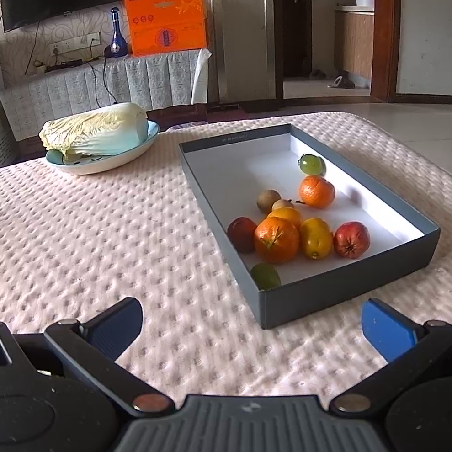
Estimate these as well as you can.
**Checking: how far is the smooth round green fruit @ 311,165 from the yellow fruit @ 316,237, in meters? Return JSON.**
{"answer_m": 0.167}

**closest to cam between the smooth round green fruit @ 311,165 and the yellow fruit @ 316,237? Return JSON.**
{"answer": "yellow fruit"}

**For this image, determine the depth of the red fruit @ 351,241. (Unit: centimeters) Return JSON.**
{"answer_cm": 28.4}

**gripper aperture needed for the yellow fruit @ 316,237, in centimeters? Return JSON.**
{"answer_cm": 2.8}

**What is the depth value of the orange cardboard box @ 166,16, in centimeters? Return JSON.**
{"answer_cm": 146.8}

